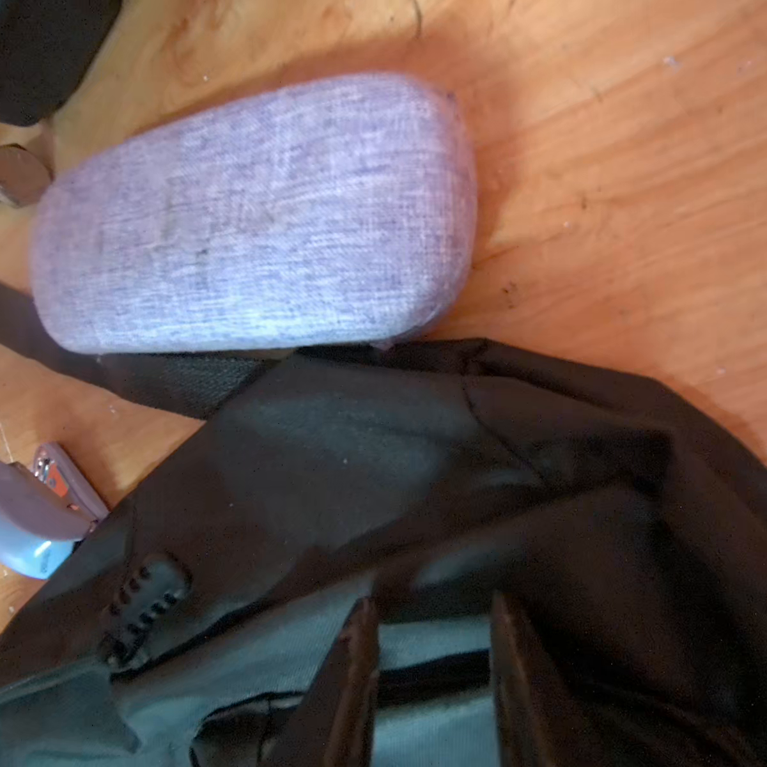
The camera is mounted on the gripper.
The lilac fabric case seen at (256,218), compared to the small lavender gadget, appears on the right side in the image.
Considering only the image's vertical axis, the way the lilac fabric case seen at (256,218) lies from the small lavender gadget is up.
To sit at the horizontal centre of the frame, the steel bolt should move right.
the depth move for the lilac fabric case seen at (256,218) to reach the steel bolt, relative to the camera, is farther
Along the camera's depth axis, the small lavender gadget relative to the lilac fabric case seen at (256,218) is farther.
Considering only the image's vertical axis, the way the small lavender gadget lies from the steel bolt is down.
